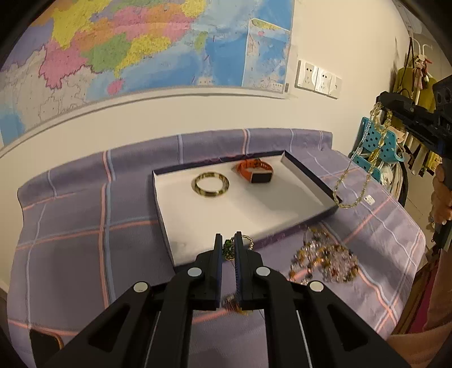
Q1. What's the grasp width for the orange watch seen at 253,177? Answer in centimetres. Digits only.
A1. 7.6

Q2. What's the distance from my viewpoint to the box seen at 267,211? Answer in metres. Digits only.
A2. 0.277

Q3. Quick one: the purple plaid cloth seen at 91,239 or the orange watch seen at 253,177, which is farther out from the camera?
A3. orange watch

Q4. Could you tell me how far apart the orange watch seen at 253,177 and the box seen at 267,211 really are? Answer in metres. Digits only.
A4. 0.075

